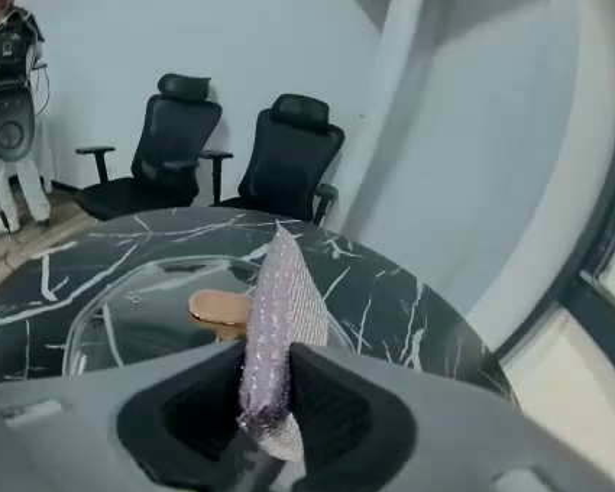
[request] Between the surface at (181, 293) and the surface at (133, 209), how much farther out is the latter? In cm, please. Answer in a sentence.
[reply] The surface at (133, 209) sits deeper in the scene than the surface at (181, 293), by 54.1 centimetres.
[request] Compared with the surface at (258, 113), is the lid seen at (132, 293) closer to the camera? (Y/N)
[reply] Y
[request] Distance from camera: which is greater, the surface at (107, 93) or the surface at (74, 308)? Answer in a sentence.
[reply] In terms of distance to the camera, between the surface at (107, 93) and the surface at (74, 308) the larger belongs to the surface at (107, 93).
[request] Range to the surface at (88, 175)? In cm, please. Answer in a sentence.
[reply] In this image, the depth of the surface at (88, 175) is roughly 125.8 centimetres.
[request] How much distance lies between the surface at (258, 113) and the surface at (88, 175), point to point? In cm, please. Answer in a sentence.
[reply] The estimated distance from the surface at (88, 175) to the surface at (258, 113) is 160.2 centimetres.
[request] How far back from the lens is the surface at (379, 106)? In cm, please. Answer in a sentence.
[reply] The image puts the surface at (379, 106) at a depth of 78.4 centimetres.
